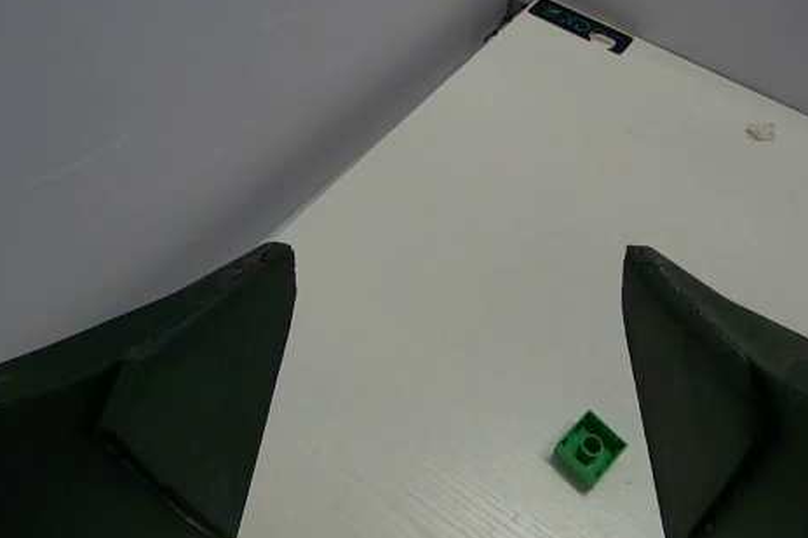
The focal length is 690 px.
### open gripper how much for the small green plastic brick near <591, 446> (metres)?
0.039 metres

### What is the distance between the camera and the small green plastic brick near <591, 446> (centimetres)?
42.8 centimetres

